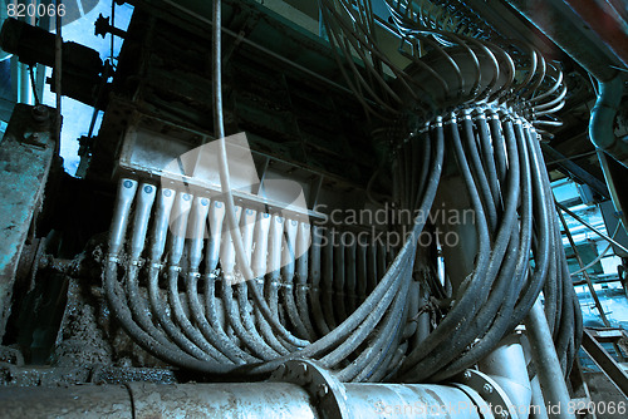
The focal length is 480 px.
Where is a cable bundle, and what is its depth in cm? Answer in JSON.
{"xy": [500, 246], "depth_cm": 278.6}
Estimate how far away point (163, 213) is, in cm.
335.0
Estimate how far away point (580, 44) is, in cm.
266.7
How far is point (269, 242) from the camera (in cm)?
379.8
